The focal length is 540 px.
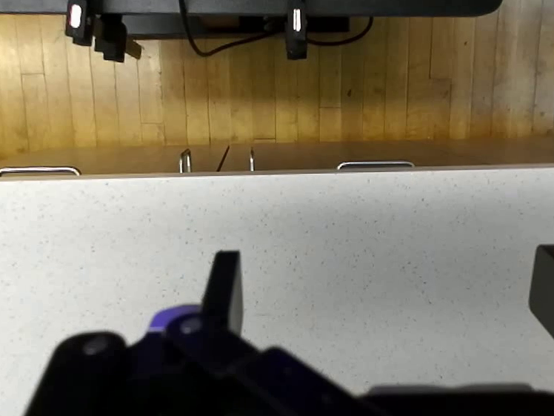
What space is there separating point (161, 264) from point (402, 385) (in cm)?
31.7

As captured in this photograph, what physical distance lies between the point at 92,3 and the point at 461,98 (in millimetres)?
1090

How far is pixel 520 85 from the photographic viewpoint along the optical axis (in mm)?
1376

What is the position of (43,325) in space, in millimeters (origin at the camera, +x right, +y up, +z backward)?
(-257, -130, -600)

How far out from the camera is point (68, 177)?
0.585 metres

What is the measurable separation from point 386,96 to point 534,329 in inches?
32.97

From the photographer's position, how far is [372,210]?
599 millimetres

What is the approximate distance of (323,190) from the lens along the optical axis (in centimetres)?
59.1

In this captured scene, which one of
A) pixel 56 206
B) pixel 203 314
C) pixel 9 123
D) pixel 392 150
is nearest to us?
pixel 203 314

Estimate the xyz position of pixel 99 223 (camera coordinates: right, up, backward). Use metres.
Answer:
(-0.189, -0.017, -0.582)

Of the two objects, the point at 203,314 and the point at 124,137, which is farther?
the point at 124,137

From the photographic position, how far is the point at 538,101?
1.384 m

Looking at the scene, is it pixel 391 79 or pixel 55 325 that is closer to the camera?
pixel 55 325

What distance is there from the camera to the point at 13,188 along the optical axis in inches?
22.37

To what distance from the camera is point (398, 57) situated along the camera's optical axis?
1.348 metres

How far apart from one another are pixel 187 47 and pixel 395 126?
21.63 inches

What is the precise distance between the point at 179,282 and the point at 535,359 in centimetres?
43.2

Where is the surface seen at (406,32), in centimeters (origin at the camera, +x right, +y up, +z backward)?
(31.9, 43.2, -134.2)

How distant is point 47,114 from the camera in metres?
1.334

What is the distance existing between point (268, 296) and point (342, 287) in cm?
8.5

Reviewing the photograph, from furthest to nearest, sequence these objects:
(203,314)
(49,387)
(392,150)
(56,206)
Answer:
(392,150) > (56,206) > (203,314) > (49,387)

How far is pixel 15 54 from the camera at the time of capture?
4.293ft
